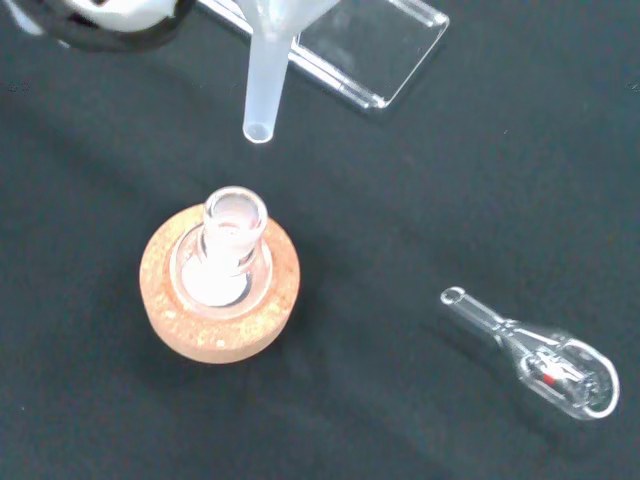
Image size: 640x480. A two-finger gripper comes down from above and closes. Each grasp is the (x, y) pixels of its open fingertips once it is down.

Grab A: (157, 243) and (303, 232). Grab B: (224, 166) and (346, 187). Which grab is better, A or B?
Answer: A

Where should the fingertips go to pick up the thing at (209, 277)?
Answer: [[159, 217], [304, 256]]

